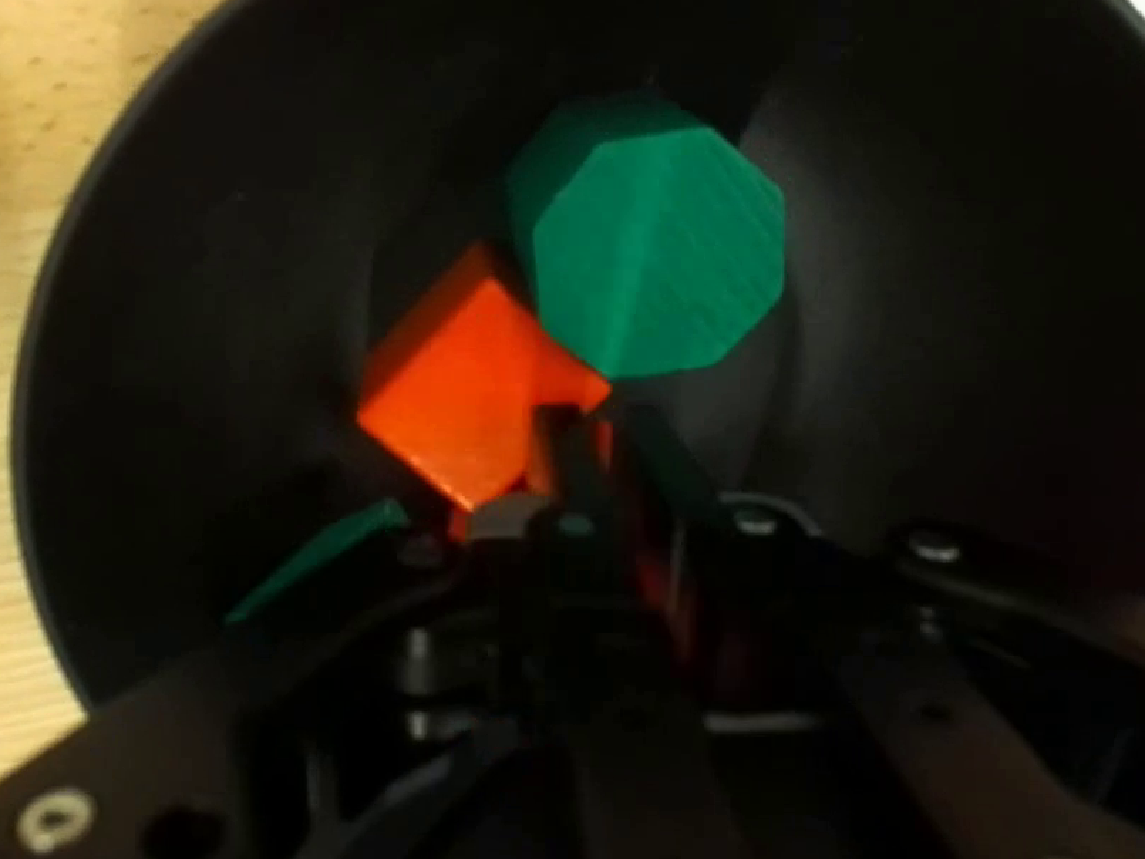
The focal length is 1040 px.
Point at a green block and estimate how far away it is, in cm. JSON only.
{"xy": [642, 206], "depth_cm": 14.6}
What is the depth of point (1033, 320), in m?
0.16
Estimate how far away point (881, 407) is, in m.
0.19
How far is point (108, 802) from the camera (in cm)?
8.2
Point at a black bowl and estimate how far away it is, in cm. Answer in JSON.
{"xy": [996, 377], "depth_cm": 16.9}
